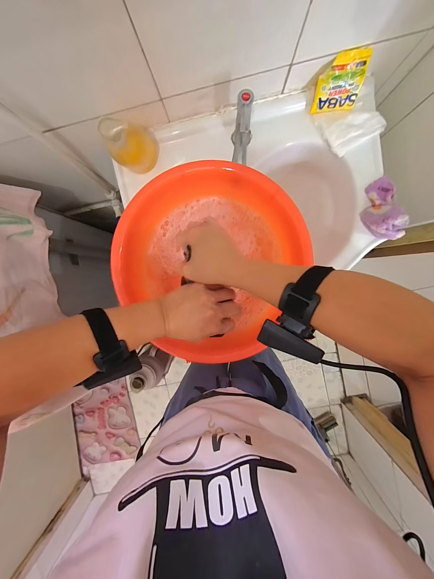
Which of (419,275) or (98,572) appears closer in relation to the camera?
(98,572)

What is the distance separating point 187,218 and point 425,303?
428mm

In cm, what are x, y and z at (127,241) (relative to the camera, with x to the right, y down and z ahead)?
(-17.0, -9.1, 42.6)

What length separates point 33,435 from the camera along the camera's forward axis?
1.121 meters

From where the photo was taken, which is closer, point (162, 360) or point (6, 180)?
point (6, 180)

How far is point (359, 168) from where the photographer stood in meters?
0.505

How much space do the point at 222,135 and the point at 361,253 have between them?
40.9cm

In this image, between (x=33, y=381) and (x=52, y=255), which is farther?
(x=52, y=255)

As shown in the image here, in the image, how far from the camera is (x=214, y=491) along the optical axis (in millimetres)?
185

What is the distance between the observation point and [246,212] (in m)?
0.488

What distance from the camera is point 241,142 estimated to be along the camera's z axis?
0.416 meters

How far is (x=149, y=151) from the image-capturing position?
1.533 feet

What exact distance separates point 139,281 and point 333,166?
0.520 metres

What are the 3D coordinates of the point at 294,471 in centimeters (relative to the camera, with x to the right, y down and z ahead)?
(6.1, 14.2, 17.6)

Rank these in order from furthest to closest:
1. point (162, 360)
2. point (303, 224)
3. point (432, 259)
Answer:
point (432, 259) → point (162, 360) → point (303, 224)

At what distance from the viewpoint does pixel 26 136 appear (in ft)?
1.747

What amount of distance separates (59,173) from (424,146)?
3.116 ft

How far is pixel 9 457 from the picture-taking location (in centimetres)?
103.7

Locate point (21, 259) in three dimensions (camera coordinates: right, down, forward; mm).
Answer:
(-419, -65, 481)

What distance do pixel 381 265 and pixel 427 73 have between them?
1.303 metres

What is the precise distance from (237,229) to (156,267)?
20.3 cm

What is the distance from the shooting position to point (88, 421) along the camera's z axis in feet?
4.279

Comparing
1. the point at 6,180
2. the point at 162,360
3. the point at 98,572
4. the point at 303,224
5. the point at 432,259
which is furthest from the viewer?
the point at 432,259
